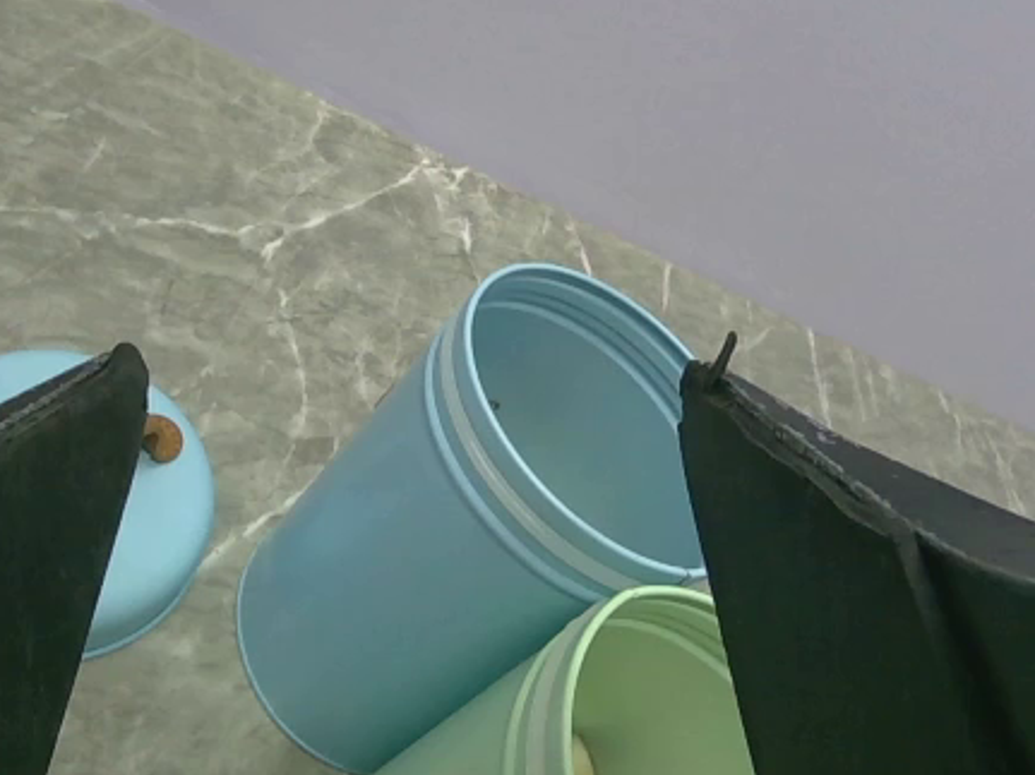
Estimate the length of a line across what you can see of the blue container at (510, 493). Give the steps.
True size: about 18.5 cm
Edge pixels: (317, 755), (671, 335)
Size in the image = sqrt((671 - 317)^2 + (755 - 335)^2) = 549 px
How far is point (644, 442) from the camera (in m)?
0.324
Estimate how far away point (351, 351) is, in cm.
45.9
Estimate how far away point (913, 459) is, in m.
0.703
